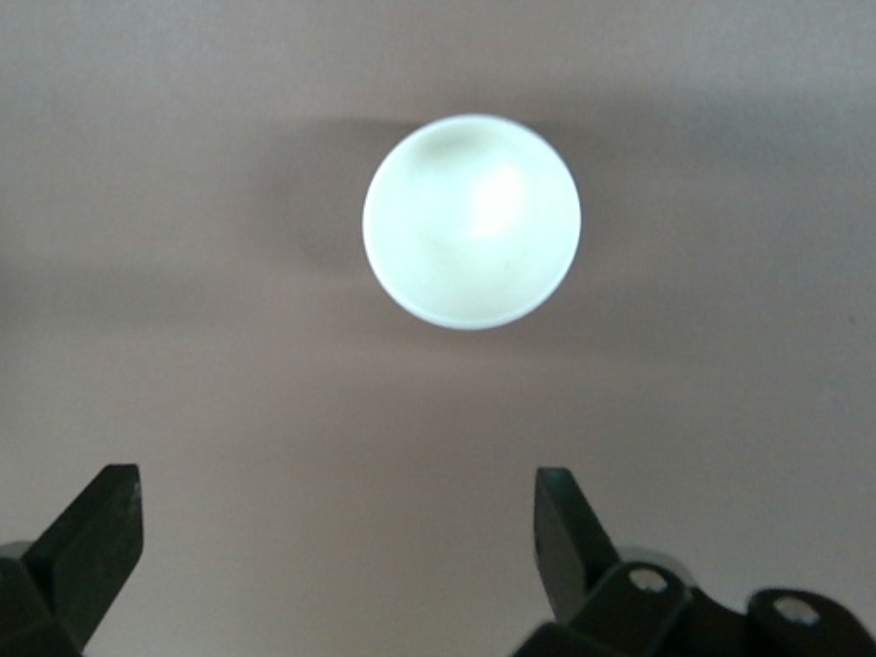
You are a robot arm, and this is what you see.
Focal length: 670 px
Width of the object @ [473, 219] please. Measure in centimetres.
7.8 cm
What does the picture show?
A round, glossy white object sits on a plain greyish-beige surface, with two dark gripper fingers at the bottom of the view.
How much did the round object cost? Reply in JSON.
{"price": null, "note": "can't tell from the photo"}
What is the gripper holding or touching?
The gripper isn't holding anything.
